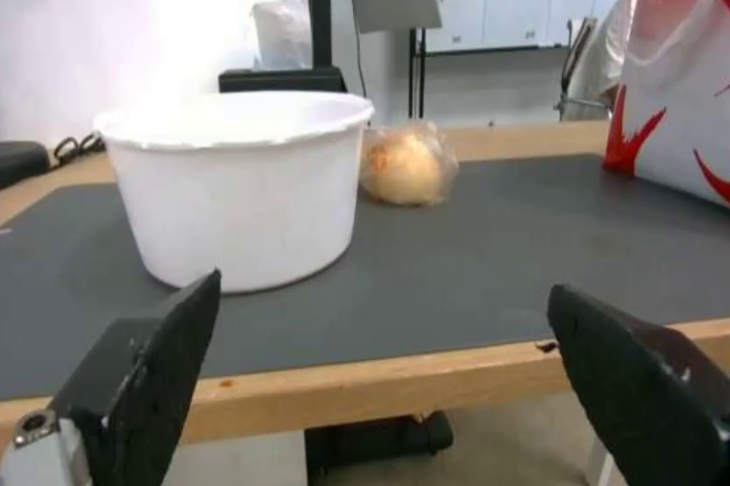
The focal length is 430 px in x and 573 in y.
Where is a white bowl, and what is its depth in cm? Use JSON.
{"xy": [237, 183], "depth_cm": 28.9}
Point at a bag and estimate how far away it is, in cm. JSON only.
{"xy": [692, 121], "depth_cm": 43.7}
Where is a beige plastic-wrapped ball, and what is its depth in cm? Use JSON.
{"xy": [408, 167], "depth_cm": 46.3}
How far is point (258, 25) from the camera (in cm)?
68.7
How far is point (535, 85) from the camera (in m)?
3.060
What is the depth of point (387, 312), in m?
0.309
